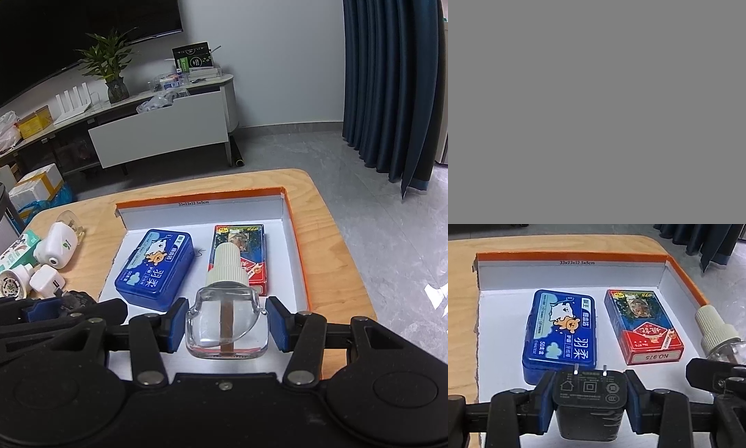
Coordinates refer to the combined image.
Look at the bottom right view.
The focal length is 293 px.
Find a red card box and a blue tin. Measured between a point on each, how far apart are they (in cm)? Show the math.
Red card box: pixel (642, 326), depth ≈ 28.6 cm
Blue tin: pixel (562, 336), depth ≈ 24.0 cm
Gap across the image ≈ 7.5 cm
Depth gap = 28.6 - 24.0 = 4.6 cm
Straight-line distance = sqrt(gap across the image^2 + depth gap^2) = sqrt(7.5^2 + 4.6^2) = 8.8 cm
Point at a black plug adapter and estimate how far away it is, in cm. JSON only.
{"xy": [589, 404], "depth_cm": 12.4}
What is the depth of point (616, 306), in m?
0.299
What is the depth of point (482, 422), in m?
0.093
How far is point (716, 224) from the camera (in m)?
1.092
